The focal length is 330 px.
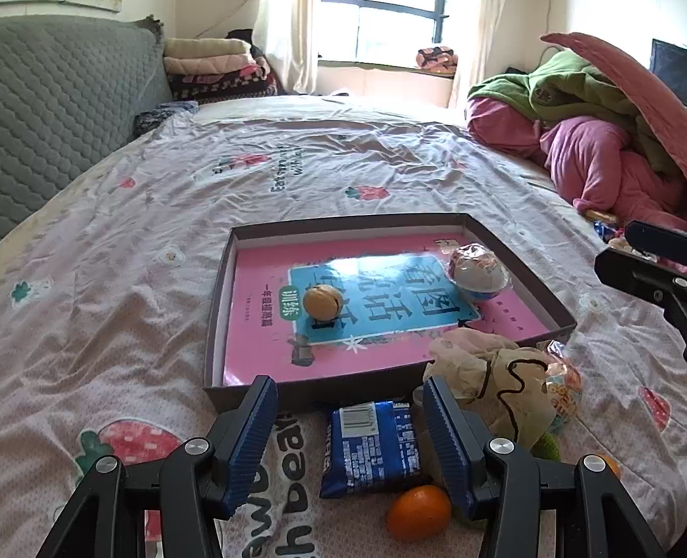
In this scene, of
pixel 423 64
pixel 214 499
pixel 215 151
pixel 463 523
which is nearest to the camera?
pixel 214 499

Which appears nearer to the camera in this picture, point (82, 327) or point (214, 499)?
point (214, 499)

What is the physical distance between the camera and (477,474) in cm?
6.4

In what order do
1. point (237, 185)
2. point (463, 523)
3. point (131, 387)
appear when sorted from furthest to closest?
1. point (237, 185)
2. point (131, 387)
3. point (463, 523)

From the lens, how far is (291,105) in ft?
4.126

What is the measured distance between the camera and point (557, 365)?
18.5 cm

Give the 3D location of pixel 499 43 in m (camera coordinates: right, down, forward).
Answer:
(1.456, -2.294, 2.248)

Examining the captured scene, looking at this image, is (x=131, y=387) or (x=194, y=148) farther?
(x=194, y=148)

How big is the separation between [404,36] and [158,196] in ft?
11.519

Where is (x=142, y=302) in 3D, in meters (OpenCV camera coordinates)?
(-0.197, 0.020, 0.276)

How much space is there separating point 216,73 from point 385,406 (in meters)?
1.930

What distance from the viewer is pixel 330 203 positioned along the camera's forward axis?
48.0 cm

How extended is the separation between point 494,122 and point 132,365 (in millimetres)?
1073

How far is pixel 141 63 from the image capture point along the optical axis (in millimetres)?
1021

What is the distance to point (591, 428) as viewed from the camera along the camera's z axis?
0.620 ft

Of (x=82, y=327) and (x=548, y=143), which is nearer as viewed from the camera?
(x=82, y=327)

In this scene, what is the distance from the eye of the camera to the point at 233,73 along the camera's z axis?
4.950 ft

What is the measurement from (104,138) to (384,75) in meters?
2.459

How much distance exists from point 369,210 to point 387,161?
0.237 meters

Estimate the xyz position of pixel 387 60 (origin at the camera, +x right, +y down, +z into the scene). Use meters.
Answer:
(0.403, -2.121, 2.632)

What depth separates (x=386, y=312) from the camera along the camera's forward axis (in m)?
0.288

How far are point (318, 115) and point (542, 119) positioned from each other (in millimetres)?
765

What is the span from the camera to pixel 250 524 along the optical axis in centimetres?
14.3
